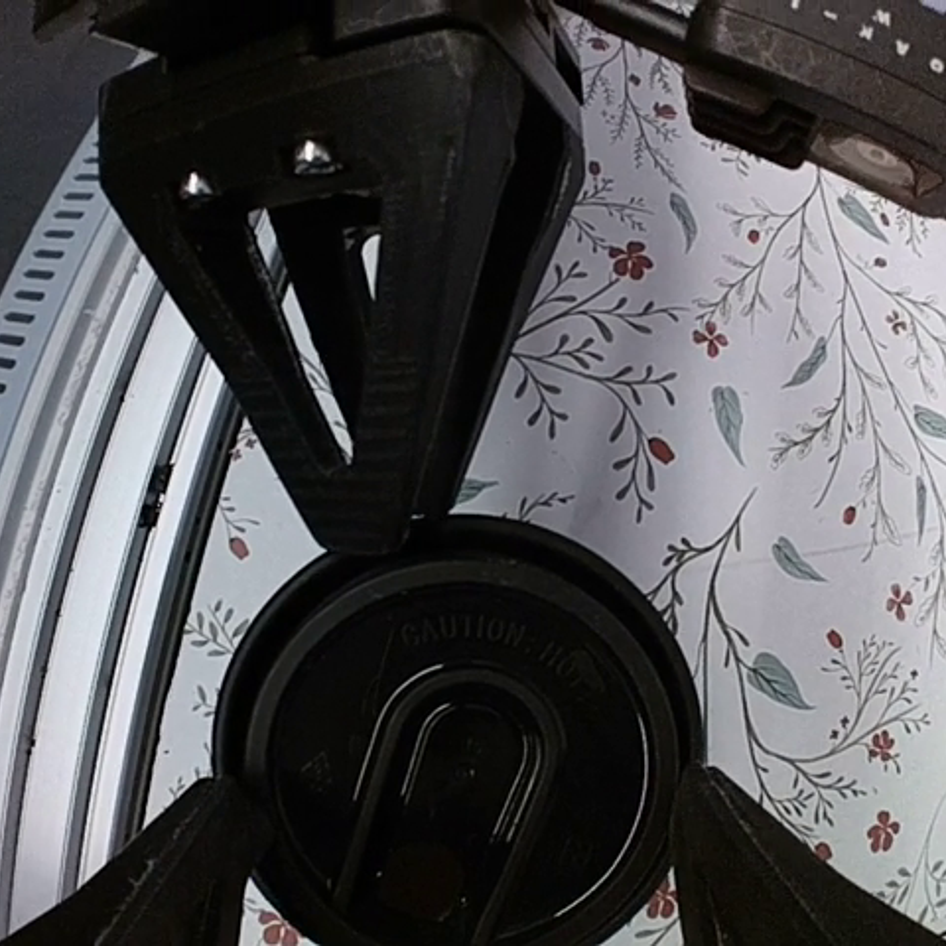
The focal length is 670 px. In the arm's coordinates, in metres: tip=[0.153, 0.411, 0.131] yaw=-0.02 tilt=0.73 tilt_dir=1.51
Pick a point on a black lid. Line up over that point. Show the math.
Black lid: pixel (460, 718)
Where the gripper would land: (455, 798)
Gap right in the image ≈ 0.002 m
Gap up in the image ≈ 0.014 m
Image right, in the arm's axes = (cos(yaw), sin(yaw)) = (cos(-0.02), sin(-0.02)) = (1.000, -0.020)
Image up, in the arm's axes = (-sin(yaw), cos(yaw)) = (0.020, 1.000)
Move = gap right × image right + gap up × image up = 0.002 × (1.000, -0.020) + 0.014 × (0.020, 1.000) = (0.002, 0.014) m
New position = tip + move = (0.153, 0.411) + (0.002, 0.014) = (0.155, 0.425) m
Length of the move = √(0.002² + 0.014²) = 0.014 m
Lined up to begin with (within 0.02 m)? 0.014 < 0.02, so yes
